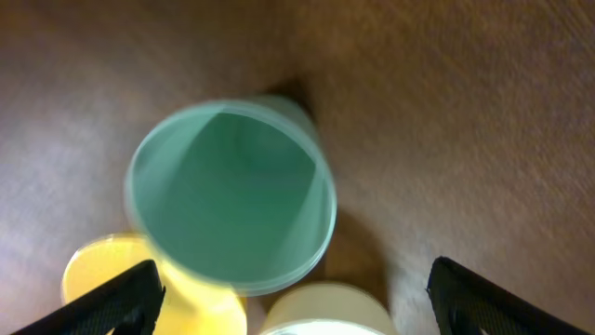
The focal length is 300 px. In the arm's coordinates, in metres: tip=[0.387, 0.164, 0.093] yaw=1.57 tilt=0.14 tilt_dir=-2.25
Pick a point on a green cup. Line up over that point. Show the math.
Green cup: at (230, 194)
Where the gripper would land: (303, 230)
Error right in the image ≈ -0.044 m
Error up in the image ≈ -0.006 m, ignoring height (the point only appears above the landing spot because of the viewpoint)
Image right, in the arm's axes = (cos(yaw), sin(yaw)) = (cos(1.57), sin(1.57)) = (0.001, 1.000)
Image up, in the arm's axes = (-sin(yaw), cos(yaw)) = (-1.000, 0.001)
Move = error right · image right + error up · image up = -0.044 · (0.001, 1.000) + (-0.006) · (-1.000, 0.001) = (0.006, -0.044) m
Goal = tip + move = (0.387, 0.164) + (0.006, -0.044) = (0.393, 0.120) m
Length of the move = √(0.006² + (-0.044)²) = 0.044 m
Lined up already (within 0.02 m)? 0.044 ≥ 0.02, so no
